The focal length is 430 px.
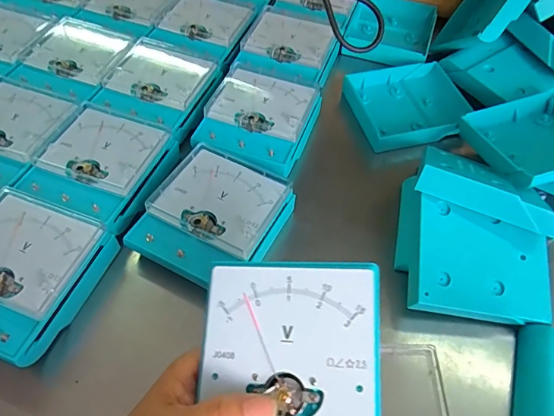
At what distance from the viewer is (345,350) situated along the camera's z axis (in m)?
0.225

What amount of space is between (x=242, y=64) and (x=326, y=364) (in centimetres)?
34.9

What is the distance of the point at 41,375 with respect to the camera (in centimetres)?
32.7

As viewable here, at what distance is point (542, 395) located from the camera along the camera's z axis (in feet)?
0.996

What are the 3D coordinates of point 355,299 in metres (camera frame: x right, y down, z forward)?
(0.042, 0.049, 0.231)

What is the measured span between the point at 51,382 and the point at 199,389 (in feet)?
0.560

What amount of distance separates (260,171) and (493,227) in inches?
7.86

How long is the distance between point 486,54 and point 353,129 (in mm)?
175

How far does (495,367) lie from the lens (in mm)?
327

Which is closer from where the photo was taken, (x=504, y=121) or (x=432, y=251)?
(x=432, y=251)

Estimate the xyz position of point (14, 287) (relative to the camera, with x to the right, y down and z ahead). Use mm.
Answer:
(-194, 59, 319)

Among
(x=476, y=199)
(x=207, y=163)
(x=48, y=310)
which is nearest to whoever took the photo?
(x=48, y=310)

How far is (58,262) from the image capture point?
32.6cm

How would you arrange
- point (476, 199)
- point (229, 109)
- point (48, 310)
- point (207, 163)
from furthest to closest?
point (229, 109) > point (207, 163) > point (476, 199) > point (48, 310)

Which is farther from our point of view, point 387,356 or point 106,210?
point 106,210

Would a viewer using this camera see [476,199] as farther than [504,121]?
No

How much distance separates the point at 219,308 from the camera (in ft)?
0.807

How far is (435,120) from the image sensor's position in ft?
1.524

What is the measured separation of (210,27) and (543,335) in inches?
18.05

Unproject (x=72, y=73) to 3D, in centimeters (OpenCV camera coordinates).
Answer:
(-21.9, -14.5, 46.2)

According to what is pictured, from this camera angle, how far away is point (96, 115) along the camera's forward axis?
42.2 centimetres

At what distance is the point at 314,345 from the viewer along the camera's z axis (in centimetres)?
22.9

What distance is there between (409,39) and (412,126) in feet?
0.514
